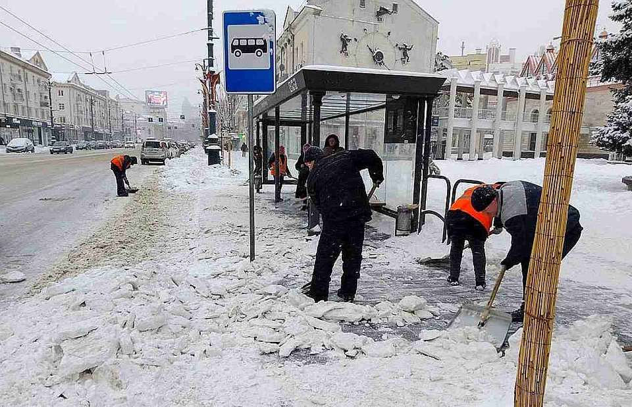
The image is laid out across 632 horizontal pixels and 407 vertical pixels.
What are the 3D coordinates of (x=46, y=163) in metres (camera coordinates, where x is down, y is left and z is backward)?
(-2.32, 15.74, -24.39)

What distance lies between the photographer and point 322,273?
4223 mm

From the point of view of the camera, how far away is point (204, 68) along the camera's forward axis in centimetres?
2448

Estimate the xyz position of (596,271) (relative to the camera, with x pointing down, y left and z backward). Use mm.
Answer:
(879, -3648, -5441)

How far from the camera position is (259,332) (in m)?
3.40

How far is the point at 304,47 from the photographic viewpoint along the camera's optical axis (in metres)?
28.2

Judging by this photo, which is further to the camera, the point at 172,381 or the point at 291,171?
the point at 291,171

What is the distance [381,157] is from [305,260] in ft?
13.0

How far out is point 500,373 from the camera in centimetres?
281

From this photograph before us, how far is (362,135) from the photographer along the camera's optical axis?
10.2 meters

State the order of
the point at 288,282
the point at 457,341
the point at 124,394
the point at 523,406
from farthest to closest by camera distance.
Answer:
the point at 288,282 → the point at 457,341 → the point at 124,394 → the point at 523,406

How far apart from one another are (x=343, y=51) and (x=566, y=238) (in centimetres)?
2708

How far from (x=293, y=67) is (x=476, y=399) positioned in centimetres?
3179

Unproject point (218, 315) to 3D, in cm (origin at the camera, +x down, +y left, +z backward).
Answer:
(100, 88, -375)

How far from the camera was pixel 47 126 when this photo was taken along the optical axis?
223 feet

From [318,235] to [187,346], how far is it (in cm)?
406

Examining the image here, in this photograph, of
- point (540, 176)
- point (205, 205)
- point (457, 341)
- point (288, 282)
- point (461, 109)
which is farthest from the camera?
point (461, 109)

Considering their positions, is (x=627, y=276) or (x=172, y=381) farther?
(x=627, y=276)

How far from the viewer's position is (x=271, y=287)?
4.35 m

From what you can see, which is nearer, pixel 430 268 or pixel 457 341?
pixel 457 341

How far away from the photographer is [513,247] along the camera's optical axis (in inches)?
140

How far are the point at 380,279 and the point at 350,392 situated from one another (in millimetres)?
2435

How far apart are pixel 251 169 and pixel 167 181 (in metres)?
11.7
